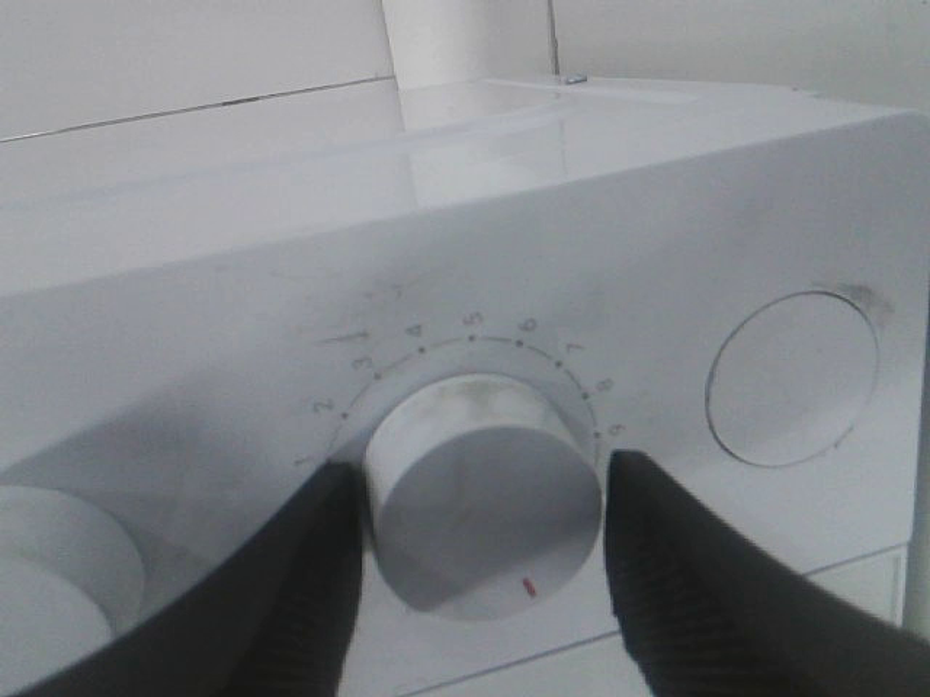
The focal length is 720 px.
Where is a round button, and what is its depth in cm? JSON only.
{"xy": [792, 378], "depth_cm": 13.4}
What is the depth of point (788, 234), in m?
0.125
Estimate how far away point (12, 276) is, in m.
0.109
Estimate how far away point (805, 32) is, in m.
0.179
